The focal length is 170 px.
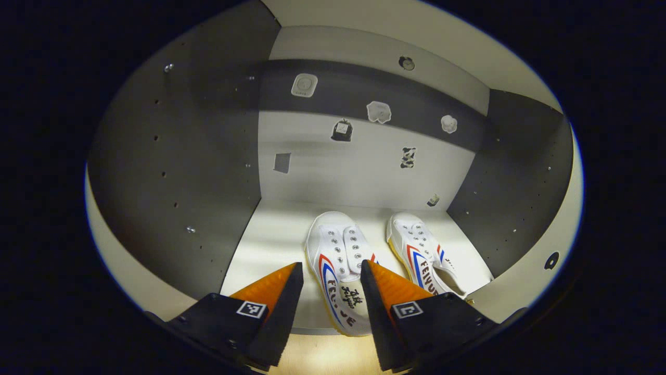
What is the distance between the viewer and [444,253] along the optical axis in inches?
7.99

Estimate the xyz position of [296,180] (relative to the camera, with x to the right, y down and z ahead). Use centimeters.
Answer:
(-7.6, -2.3, 34.5)

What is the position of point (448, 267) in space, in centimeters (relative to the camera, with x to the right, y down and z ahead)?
(16.9, 12.9, 17.3)

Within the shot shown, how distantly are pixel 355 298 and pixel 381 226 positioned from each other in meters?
0.202

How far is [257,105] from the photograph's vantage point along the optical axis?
9.19 inches

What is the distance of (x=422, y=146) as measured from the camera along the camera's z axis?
30.3 centimetres

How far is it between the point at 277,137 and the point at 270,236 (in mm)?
205

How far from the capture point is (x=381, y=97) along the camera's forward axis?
0.804 feet

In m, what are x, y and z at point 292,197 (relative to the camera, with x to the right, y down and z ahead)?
(-0.089, 0.019, 0.369)

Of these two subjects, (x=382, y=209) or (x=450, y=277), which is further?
(x=382, y=209)

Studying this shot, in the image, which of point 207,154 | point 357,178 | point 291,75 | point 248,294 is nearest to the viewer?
point 248,294

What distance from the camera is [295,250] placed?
9.73 inches

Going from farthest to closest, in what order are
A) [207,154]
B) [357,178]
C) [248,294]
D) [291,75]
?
1. [357,178]
2. [291,75]
3. [207,154]
4. [248,294]

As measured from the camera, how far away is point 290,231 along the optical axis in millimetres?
285

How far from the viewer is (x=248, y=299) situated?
7.0 centimetres

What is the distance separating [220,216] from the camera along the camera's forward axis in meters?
0.176

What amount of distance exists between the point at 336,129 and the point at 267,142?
133 millimetres

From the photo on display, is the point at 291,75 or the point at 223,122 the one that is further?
the point at 291,75

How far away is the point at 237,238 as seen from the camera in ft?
0.753

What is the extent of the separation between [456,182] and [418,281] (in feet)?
1.114

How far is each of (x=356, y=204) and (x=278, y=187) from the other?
0.612ft

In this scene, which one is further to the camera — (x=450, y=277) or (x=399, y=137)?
(x=399, y=137)

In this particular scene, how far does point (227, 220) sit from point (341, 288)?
0.598ft
